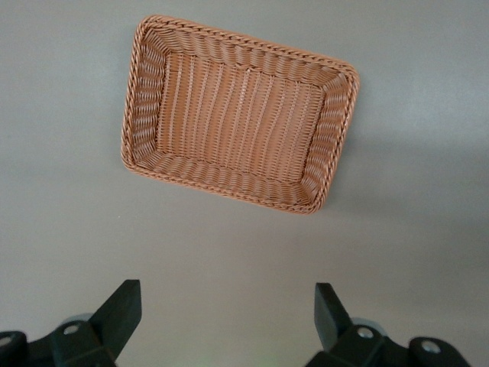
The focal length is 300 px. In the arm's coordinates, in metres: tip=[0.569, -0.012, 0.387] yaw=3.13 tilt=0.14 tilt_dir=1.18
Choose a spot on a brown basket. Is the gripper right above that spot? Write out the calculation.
Brown basket: at (237, 116)
Where the gripper would land: (251, 175)
Error right in the picture ≈ -0.024 m
Error up in the picture ≈ 0.105 m
Picture right, in the arm's axes = (cos(yaw), sin(yaw)) = (cos(3.13), sin(3.13)) = (-1.000, 0.012)
Picture up, in the arm's axes = (-sin(yaw), cos(yaw)) = (-0.012, -1.000)
Move = error right * picture right + error up * picture up = -0.024 * (-1.000, 0.012) + 0.105 * (-0.012, -1.000) = (0.023, -0.105) m
Goal = tip + move = (0.569, -0.012) + (0.023, -0.105) = (0.592, -0.117) m
Distance to move = sqrt(0.023^2 + (-0.105)^2) = 0.107 m
Lined up (within 0.02 m)? 0.107 >= 0.02, so no
